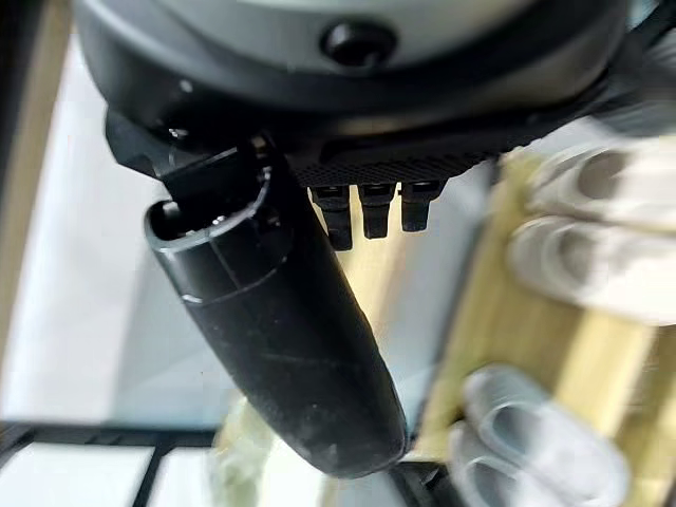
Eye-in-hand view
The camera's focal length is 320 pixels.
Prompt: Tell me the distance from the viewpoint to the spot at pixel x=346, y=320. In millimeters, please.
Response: The spot at pixel x=346, y=320 sits about 73mm away.

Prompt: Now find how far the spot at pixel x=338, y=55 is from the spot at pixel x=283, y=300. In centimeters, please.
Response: It comes to 4.1cm.

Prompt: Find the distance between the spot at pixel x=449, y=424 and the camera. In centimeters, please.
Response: Its depth is about 63.0cm.

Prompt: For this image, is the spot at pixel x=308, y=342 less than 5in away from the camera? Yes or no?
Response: Yes

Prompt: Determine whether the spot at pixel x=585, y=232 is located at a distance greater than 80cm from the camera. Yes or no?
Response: No

